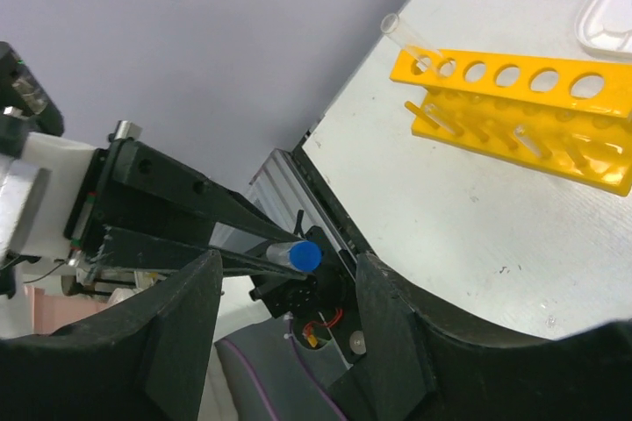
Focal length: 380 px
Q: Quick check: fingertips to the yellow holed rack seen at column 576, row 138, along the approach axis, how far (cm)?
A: 19.7
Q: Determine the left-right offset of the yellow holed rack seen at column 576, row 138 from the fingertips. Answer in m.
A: right 0.267
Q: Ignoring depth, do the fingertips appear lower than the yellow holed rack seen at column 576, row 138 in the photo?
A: yes
